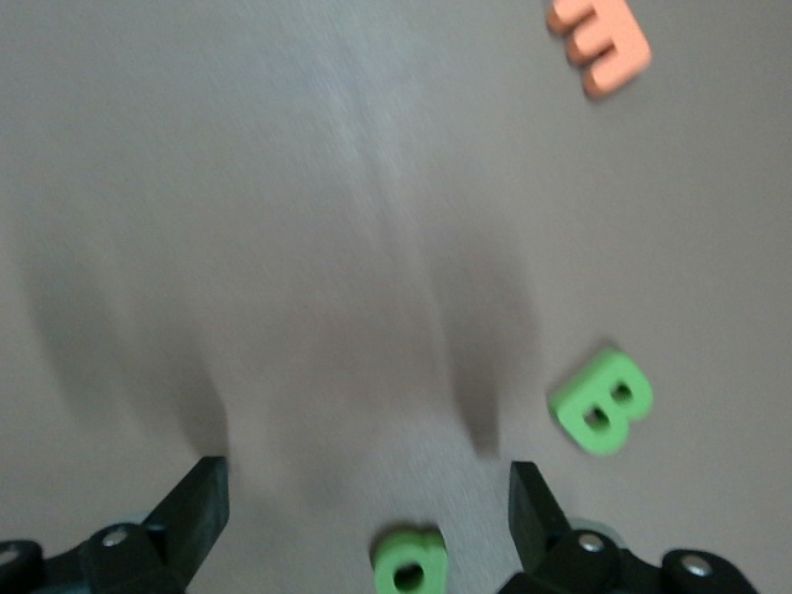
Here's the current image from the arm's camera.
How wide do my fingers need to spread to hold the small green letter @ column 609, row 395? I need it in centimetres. 3.2
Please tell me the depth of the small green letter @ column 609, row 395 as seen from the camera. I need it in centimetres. 16.0
